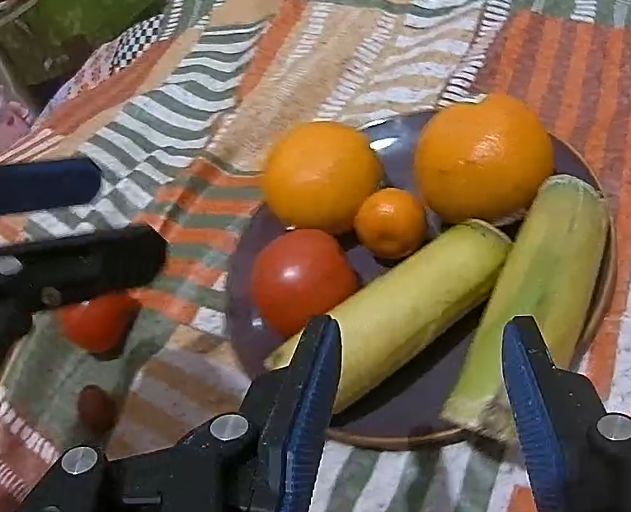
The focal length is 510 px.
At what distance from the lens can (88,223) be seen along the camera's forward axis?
0.35 meters

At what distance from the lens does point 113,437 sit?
0.24 m

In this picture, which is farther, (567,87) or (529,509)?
(567,87)

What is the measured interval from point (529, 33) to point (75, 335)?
0.36 metres

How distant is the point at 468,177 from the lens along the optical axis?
0.21 m

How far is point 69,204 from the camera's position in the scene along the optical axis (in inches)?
6.89

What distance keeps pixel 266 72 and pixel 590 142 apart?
26.3 cm

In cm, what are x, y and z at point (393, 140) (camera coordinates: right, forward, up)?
(4.4, 28.6, 6.6)

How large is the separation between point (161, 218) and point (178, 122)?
13.9 cm

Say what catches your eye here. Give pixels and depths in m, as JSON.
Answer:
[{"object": "small orange-red fruit", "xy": [99, 322], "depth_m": 0.279}, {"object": "tomato", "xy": [305, 281], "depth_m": 0.217}, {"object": "dark plate", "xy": [251, 322], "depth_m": 0.254}]

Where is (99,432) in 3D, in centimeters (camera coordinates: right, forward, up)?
(-12.2, 25.1, -9.7)

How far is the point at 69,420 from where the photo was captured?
26.4 centimetres

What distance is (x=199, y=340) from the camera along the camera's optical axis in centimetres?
26.7

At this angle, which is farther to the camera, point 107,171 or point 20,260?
point 107,171

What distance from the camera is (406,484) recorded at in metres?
0.18

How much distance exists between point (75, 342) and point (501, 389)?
244mm

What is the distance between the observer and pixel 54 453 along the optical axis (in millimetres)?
249
